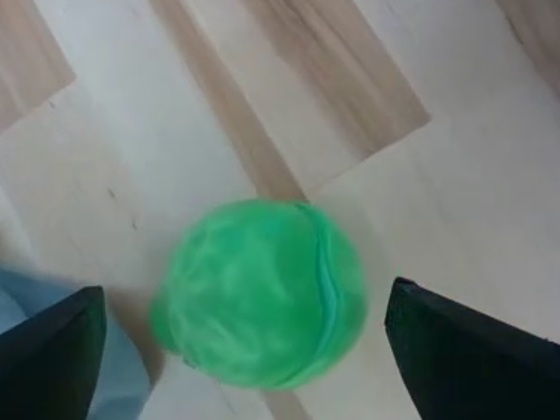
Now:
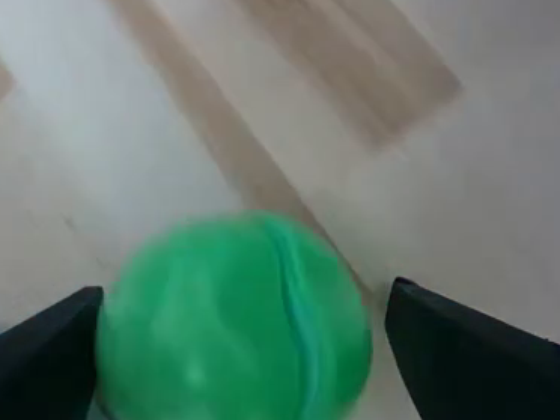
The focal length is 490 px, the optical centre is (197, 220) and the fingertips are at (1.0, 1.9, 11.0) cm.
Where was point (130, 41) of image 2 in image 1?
[175, 54]
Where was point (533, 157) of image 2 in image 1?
[478, 175]
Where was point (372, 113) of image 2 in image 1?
[362, 130]
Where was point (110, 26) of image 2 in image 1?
[160, 39]
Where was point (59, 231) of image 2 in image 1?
[103, 200]
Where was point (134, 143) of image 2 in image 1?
[172, 135]
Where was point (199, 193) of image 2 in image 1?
[220, 180]
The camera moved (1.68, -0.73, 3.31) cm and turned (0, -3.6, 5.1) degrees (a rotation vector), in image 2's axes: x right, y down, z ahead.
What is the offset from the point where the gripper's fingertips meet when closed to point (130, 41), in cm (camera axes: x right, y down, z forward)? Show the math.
Match in image 1: (175, 54)
Lens distortion: small
Without the rotation = (175, 54) rotated by (0, 3.6, -5.1) degrees = (191, 56)
Parallax in x = 191 - 130 = 61 px
Pixels from centre = 191 - 197 = -6 px
Depth = (focal length × move right - pixels from centre × move ahead) / parallax = (490 × 1.68 - (-6) × 3.31) / 61 = (823.2 - (-19.86)) / 61 = 843.06 / 61 = 13.8 cm
Right of the camera = (x - centre x) × depth / focal length = (130 - 197) × 13.8 / 490 = -1.9 cm
Down from the camera = (y - centre y) × depth / focal length = (41 - 220) × 13.8 / 490 = -5.0 cm
From the fingertips = (right, down, depth) - fingertips = (-1.9, -5.0, 13.8) - (1.0, 1.9, 11.0) = (-2.9, -6.9, 2.8) cm
If I closed now, would that point be between the fingertips? no
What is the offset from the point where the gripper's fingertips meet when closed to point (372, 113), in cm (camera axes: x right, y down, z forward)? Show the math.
Match in image 1: (362, 130)
Lens distortion: small
Without the rotation = (362, 130) rotated by (0, 3.6, -5.1) degrees = (388, 112)
Parallax in x = 388 - 372 = 16 px
Pixels from centre = 388 - 197 = 191 px
Depth = (focal length × move right - pixels from centre × move ahead) / parallax = (490 × 1.68 - 191 × 3.31) / 16 = (823.2 - 632.21) / 16 = 190.99 / 16 = 11.9 cm
Right of the camera = (x - centre x) × depth / focal length = (372 - 197) × 11.9 / 490 = 4.2 cm
Down from the camera = (y - centre y) × depth / focal length = (113 - 220) × 11.9 / 490 = -2.6 cm
From the fingertips = (right, down, depth) - fingertips = (4.2, -2.6, 11.9) - (1.0, 1.9, 11.0) = (3.2, -4.5, 0.9) cm
If I closed now, would that point be between the fingertips? no
